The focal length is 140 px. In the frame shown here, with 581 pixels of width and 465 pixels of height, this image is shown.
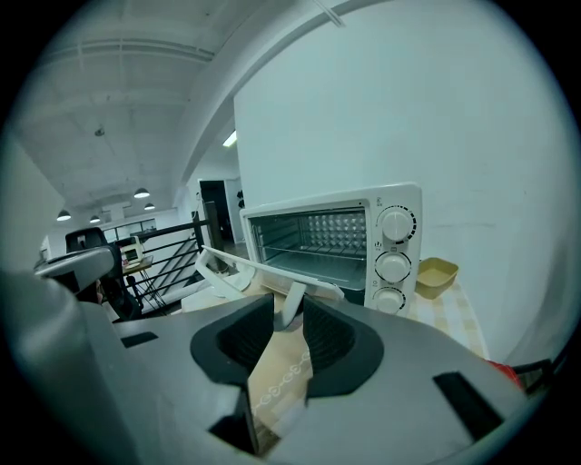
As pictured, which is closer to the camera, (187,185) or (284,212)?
(284,212)

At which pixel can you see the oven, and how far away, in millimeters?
(399,219), 147 millimeters

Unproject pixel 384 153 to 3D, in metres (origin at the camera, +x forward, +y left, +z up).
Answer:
(0.426, -0.360, 0.284)

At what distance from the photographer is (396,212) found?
0.490ft

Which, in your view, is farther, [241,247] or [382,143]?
[241,247]

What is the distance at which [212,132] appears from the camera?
144.1cm

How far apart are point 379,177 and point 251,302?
0.586 metres

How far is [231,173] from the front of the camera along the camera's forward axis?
14.541 ft

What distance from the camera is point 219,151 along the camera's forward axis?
3.632m

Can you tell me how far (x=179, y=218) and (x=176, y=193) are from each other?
1194mm

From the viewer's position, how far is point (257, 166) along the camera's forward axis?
2.947ft

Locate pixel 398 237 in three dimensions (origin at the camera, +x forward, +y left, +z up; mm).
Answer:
(149, -138, -13)

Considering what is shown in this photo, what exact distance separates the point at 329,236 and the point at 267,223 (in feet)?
0.788

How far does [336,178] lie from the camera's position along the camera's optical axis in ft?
1.898

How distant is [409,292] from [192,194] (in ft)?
15.494

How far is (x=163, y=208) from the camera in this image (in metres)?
3.957

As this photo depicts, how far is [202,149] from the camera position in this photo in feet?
5.937

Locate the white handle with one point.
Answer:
(293, 304)

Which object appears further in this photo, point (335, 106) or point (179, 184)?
point (179, 184)
